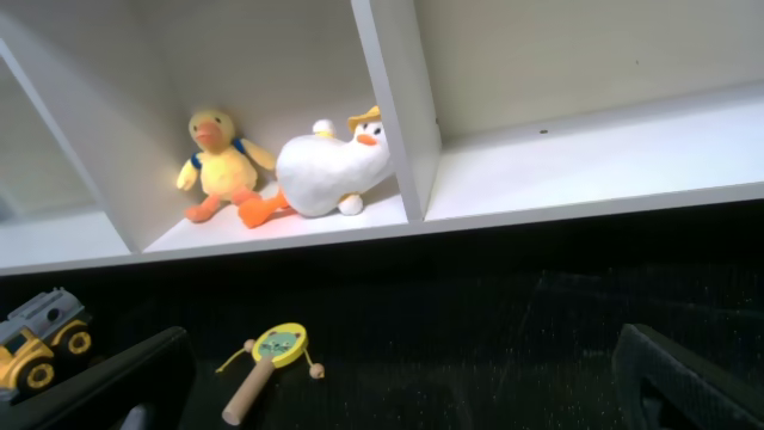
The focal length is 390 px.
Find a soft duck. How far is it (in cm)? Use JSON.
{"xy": [330, 169], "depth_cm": 34.2}
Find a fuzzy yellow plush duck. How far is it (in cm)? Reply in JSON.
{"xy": [223, 167], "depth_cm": 45.4}
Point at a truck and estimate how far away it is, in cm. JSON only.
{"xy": [43, 330], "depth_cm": 40.5}
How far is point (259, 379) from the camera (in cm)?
31.8
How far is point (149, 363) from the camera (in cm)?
7.9
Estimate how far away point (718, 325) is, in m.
0.267
